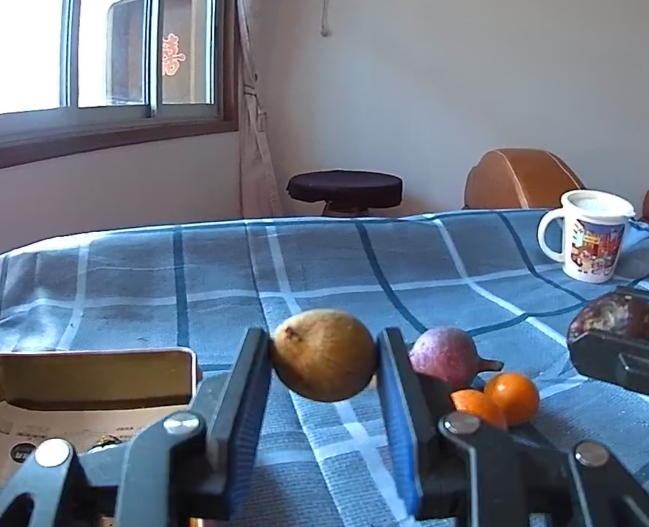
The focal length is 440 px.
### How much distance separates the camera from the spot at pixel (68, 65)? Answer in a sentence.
From the viewpoint of this photo, the spot at pixel (68, 65) is 1.18 metres away.

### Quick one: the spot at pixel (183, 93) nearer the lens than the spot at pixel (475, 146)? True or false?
true

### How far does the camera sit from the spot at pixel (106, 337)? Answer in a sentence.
The distance between the lens and the spot at pixel (106, 337) is 0.34 metres.

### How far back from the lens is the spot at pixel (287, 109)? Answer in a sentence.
The spot at pixel (287, 109) has a depth from the camera of 2.55 metres.

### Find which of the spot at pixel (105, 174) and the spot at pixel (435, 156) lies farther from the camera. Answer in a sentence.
Of the spot at pixel (105, 174) and the spot at pixel (435, 156), the camera is farther from the spot at pixel (435, 156).

